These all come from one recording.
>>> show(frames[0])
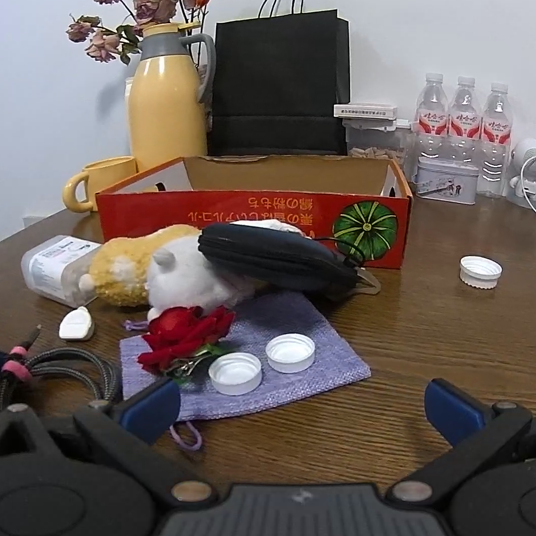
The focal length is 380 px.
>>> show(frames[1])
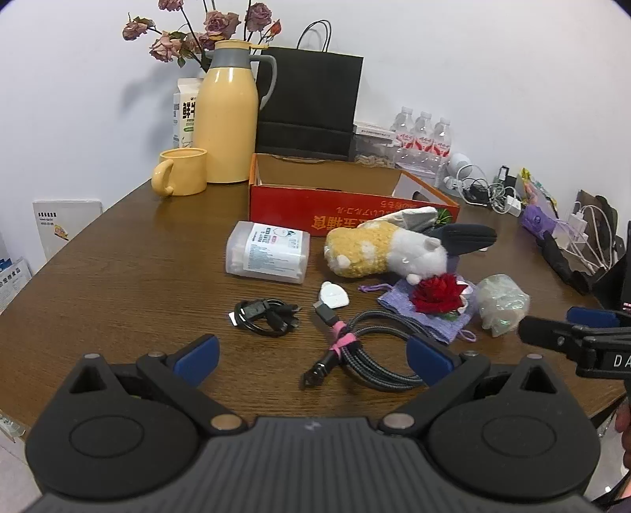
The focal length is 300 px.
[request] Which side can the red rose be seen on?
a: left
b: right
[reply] b: right
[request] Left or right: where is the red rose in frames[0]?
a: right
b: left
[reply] b: left
